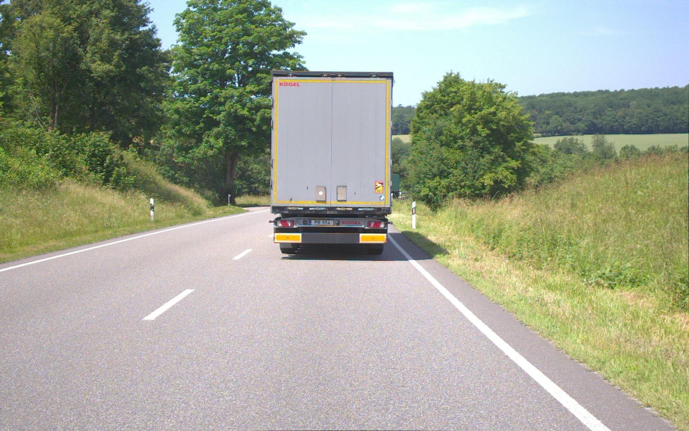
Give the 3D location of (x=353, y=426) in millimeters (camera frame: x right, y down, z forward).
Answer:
(71, 1380, 7925)

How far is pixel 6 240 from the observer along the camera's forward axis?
30.0m

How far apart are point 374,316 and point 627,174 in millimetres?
23290

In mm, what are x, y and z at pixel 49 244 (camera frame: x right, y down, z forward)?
(-6773, 762, 28430)

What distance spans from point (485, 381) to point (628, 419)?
176 cm

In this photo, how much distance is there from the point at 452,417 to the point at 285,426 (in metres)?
1.15

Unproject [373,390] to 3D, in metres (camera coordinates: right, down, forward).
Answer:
(0.24, 1.36, 9.39)

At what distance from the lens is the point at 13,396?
898cm

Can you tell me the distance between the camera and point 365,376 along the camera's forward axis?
10.1 metres

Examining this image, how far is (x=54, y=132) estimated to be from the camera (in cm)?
5727

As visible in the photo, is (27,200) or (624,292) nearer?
(624,292)

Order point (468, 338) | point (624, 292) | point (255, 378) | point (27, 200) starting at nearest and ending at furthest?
point (255, 378), point (468, 338), point (624, 292), point (27, 200)

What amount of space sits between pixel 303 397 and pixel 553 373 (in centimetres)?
241

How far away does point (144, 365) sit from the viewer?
414 inches

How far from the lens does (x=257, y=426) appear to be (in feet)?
26.1

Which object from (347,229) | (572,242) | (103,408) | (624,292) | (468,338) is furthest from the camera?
(347,229)

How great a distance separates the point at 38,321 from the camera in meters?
13.8

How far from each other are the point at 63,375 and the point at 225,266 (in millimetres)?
13448

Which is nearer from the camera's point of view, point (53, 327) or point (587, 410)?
point (587, 410)

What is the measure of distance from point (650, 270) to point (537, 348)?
6.73 metres

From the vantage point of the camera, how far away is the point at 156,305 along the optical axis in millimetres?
15829

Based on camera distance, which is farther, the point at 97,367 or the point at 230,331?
the point at 230,331

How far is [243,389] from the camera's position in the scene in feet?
30.6
